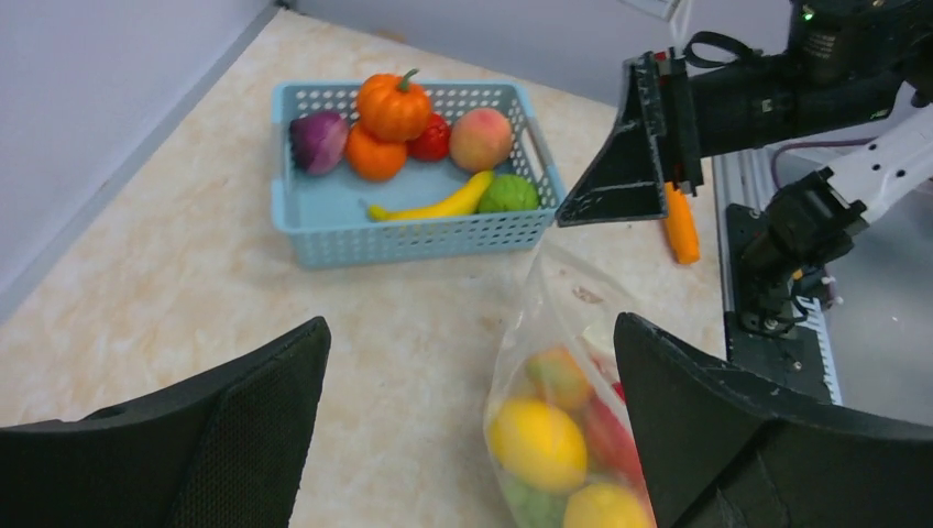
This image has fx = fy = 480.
The lemon seen at (536, 435) — how wide is it in reality? (Unit: inches) Close to 3.0 inches.
Could you estimate how far the lemon seen at (536, 435) is from the camera? (Unit: inches) Approximately 13.9 inches.
what is distance of the banana seen at (461, 197) to the camera
(Unit: inches) Depth: 21.3 inches.
How far is the lemon seen at (536, 435) to the banana seen at (461, 197)? (Unit: inches) I get 11.1 inches.
